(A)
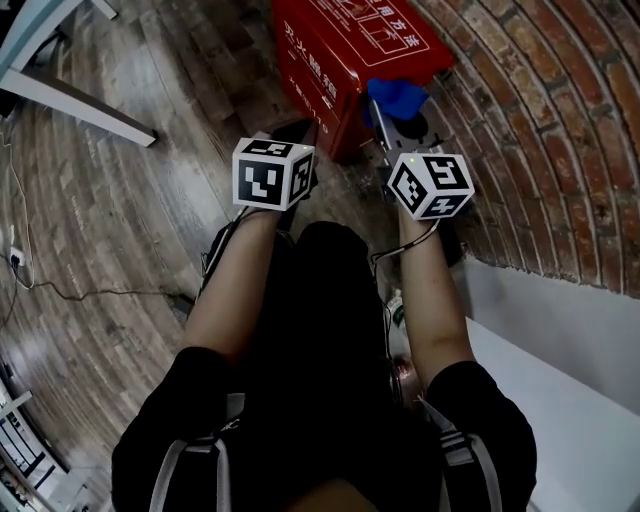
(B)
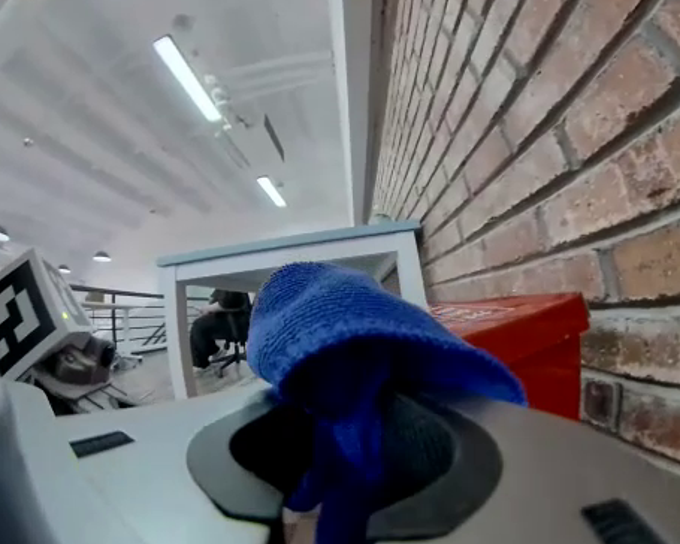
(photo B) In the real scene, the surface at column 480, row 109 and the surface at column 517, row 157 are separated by 0.103 meters, point to point.
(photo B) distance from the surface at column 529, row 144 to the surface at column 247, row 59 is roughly 2.499 meters
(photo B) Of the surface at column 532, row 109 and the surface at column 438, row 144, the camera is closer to the surface at column 532, row 109.
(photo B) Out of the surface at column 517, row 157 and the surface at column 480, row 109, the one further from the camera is the surface at column 480, row 109.
